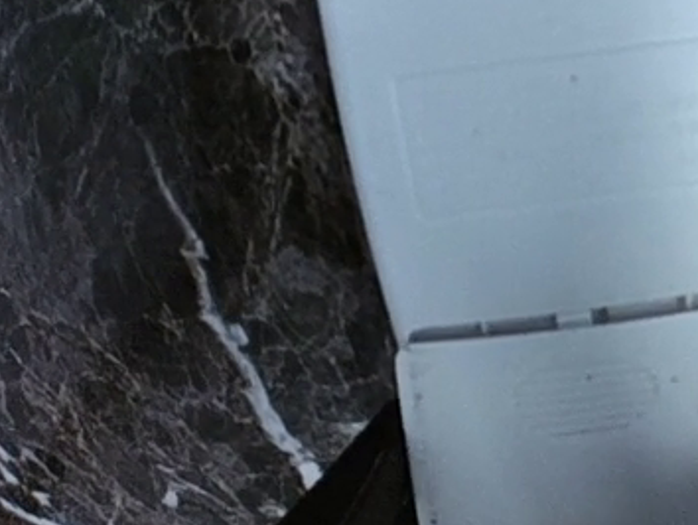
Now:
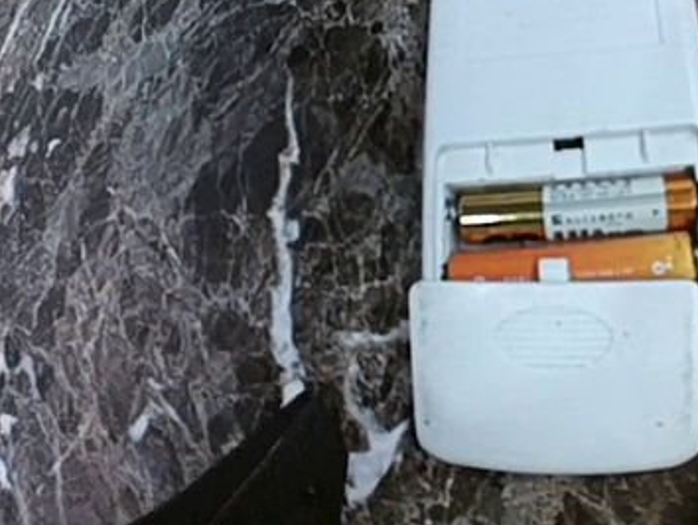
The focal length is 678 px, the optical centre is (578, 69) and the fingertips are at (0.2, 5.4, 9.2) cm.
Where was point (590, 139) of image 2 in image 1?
[617, 309]
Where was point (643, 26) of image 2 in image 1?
out of view
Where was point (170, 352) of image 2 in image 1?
[165, 444]
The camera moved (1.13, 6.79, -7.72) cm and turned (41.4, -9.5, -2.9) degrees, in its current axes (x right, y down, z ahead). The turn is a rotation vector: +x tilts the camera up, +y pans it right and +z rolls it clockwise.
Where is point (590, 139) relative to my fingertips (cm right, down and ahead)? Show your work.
In image 1: (617, 309)
Lens distortion: small
With the camera's turn undone = (617, 309) rotated by (-41.4, 9.5, 2.9) degrees = (788, 1334)
Disparity in y = 1334 - 139 = 1195 px
Pixels from centre = 1334 - 69 = 1265 px
Depth = (focal length × move down - pixels from centre × move ahead) / disparity = (678 × 6.79 - 1265 × (-7.72)) / 1195 = (4603.62 - (-9765.8)) / 1195 = 14369.42 / 1195 = 12.0 cm
Right of the camera = (x - centre x) × depth / focal length = (590 - 578) × 12.0 / 678 = 0.2 cm
Down from the camera = (y - centre y) × depth / focal length = (139 - 69) × 12.0 / 678 = 1.2 cm
Offset = (right, down, depth) - fingertips = (0.2, 1.2, 12.0) - (0.2, 5.4, 9.2) = (0.0, -4.2, 2.8) cm
Between the fingers? no
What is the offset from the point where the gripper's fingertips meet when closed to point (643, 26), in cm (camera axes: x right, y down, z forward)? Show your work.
In image 1: out of view, so can't triangulate
Estimated depth ≈ 12.8 cm
Right of the camera = (x - centre x) × depth / focal length = (643 - 578) × 12.8 / 678 = 1.2 cm
Down from the camera = (y - centre y) × depth / focal length = (26 - 69) × 12.8 / 678 = -0.8 cm
Offset = (right, down, depth) - fingertips = (1.2, -0.8, 12.8) - (0.2, 5.4, 9.2) = (1.0, -6.2, 3.6) cm
Between the fingers? no
